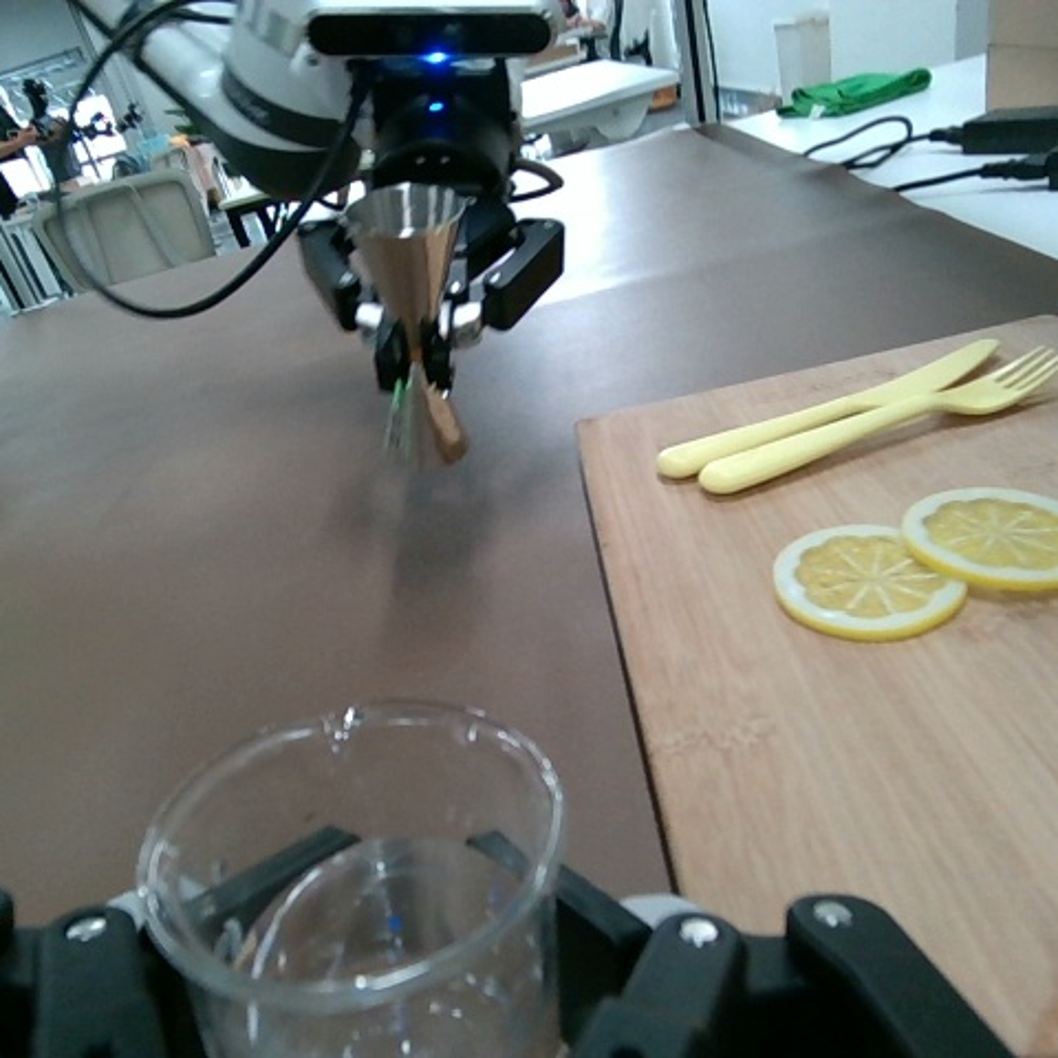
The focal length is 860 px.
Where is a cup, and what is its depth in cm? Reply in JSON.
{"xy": [347, 880], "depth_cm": 13.7}
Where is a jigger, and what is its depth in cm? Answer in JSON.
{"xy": [400, 225], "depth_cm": 32.1}
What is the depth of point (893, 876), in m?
0.189
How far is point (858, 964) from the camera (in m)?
0.096
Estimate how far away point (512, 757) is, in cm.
14.3
